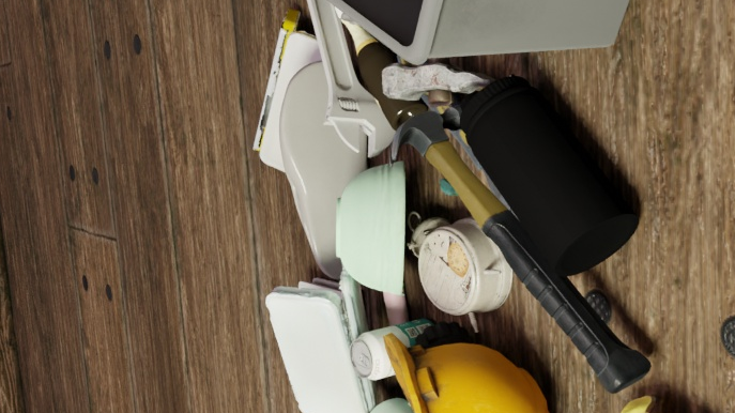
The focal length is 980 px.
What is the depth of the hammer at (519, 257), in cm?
91.4
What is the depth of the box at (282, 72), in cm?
130.5
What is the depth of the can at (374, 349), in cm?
112.7
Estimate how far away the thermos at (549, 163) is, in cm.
90.6
